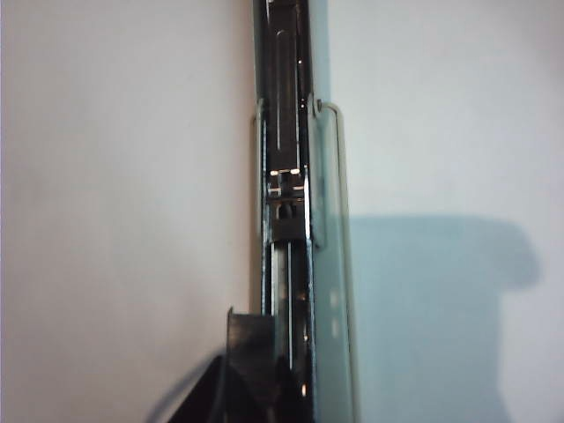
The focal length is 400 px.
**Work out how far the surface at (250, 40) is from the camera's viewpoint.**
Its depth is about 17.9 centimeters.

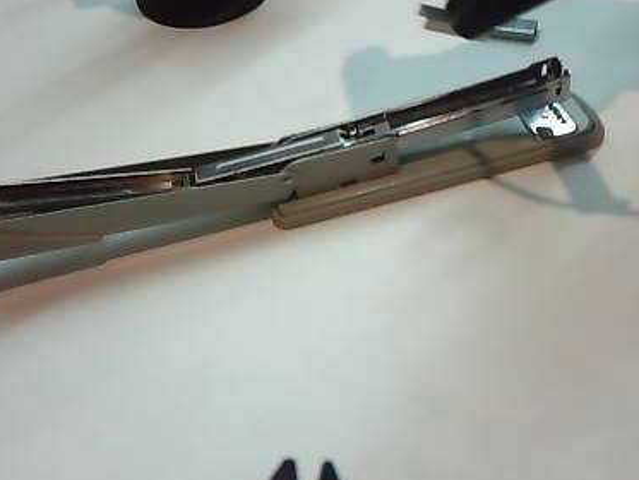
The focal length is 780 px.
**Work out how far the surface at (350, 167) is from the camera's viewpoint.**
Its depth is about 33.8 centimeters.

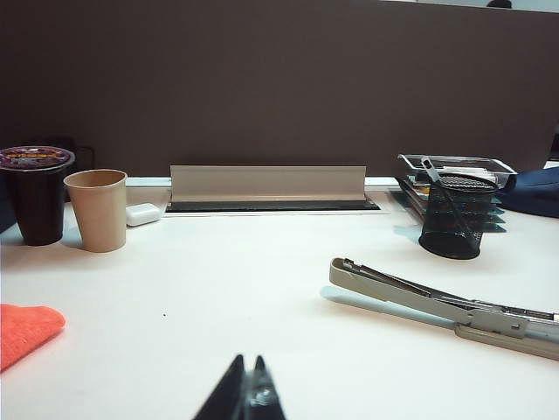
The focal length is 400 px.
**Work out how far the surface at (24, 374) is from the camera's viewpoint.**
Its depth is about 32.4 centimeters.

